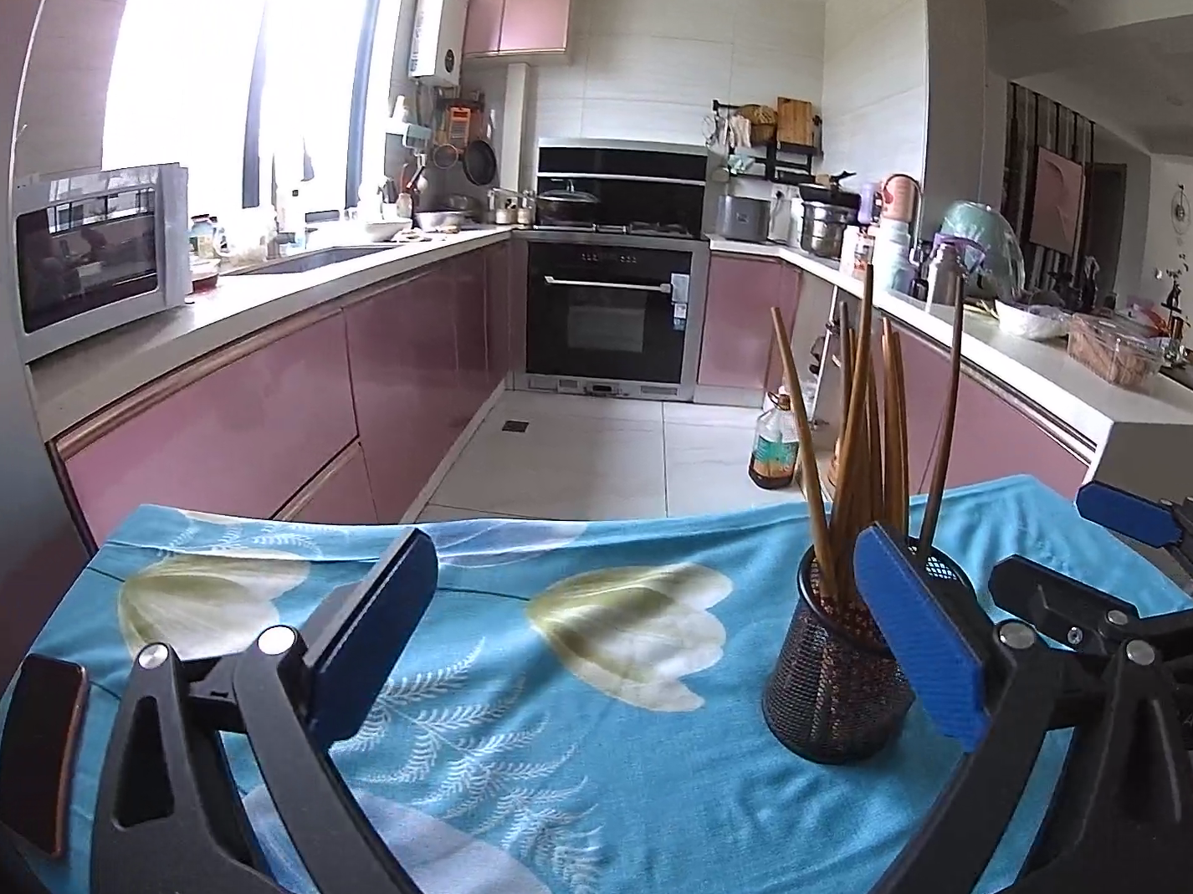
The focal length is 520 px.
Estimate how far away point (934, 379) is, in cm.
96.0
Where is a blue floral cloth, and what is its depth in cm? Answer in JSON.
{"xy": [563, 757], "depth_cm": 20.1}
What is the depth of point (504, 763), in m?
0.192
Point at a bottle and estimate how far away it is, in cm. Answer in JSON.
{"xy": [772, 462], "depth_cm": 179.2}
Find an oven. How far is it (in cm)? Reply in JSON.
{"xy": [614, 303], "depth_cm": 236.7}
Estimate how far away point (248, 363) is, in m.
0.650
